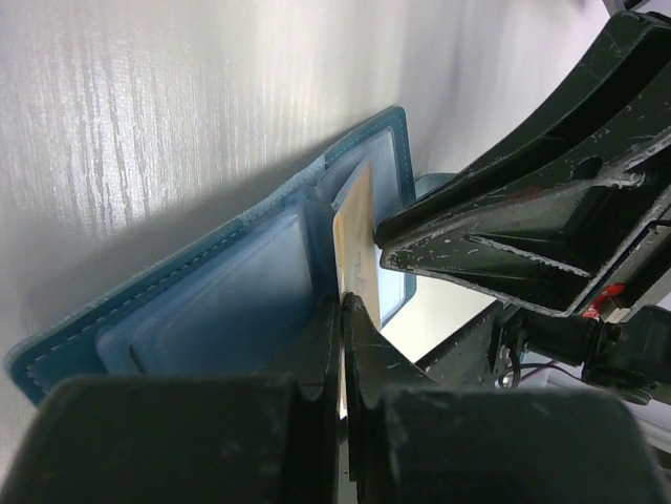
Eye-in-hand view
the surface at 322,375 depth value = 78 mm
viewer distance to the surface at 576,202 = 147 mm
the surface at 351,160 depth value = 153 mm
